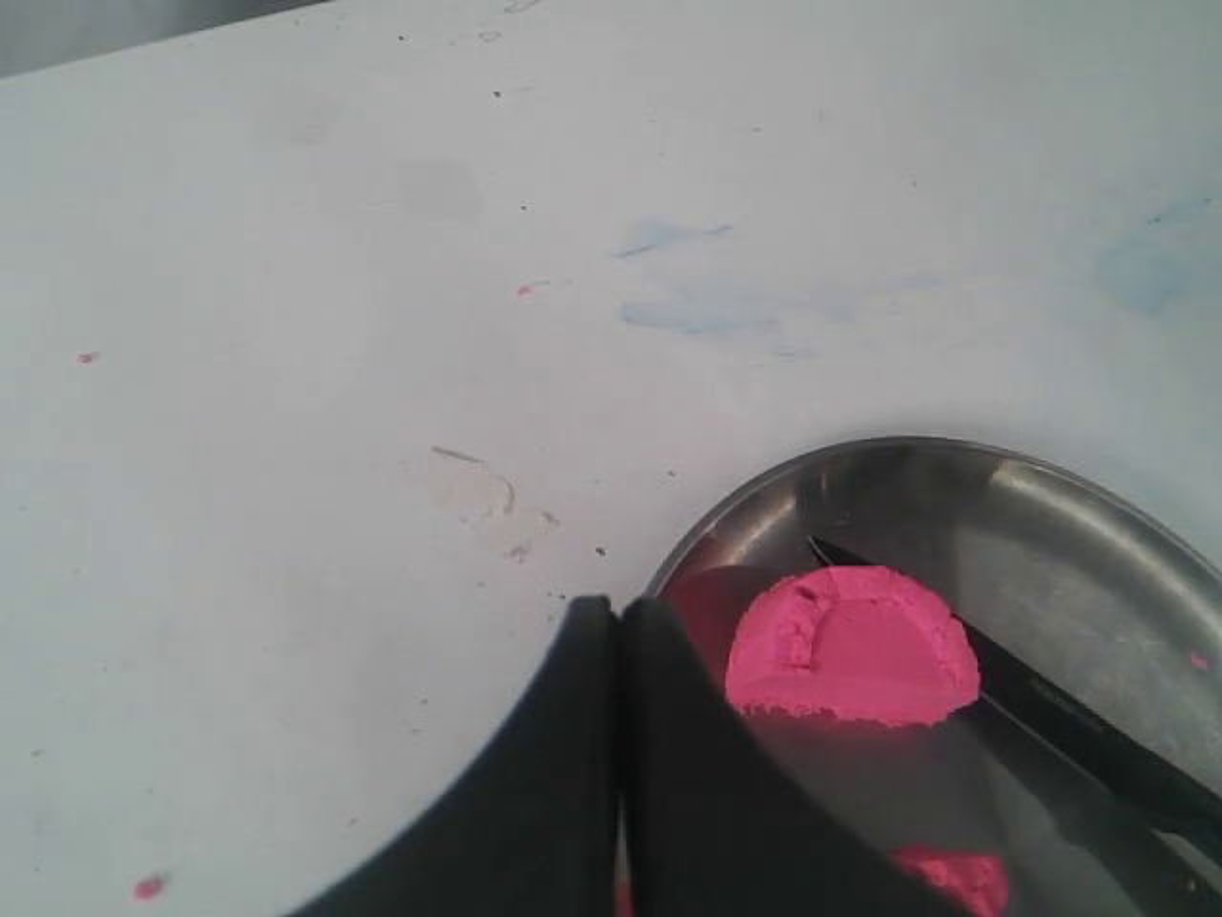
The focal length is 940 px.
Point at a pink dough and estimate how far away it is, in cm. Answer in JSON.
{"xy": [846, 644], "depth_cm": 27.5}
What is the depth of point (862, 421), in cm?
35.6
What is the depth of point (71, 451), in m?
0.29
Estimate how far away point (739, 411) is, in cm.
34.7
